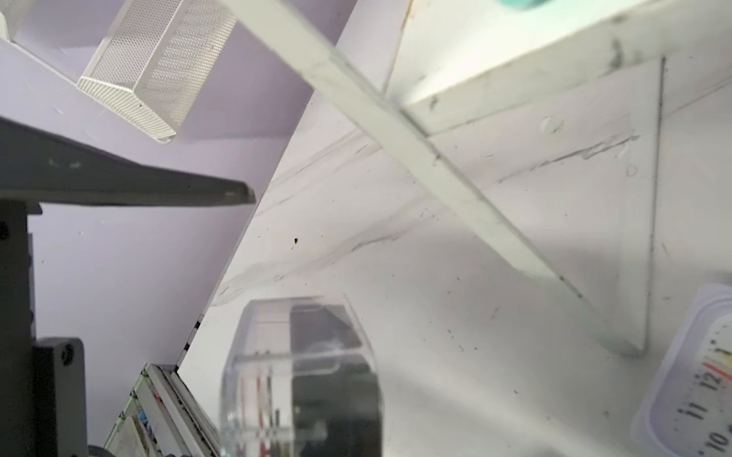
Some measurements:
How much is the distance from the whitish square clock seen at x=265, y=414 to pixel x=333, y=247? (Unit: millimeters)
326
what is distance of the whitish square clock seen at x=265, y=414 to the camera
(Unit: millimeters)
76
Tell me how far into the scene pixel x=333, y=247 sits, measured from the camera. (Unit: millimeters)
402
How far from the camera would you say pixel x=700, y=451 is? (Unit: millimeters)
163
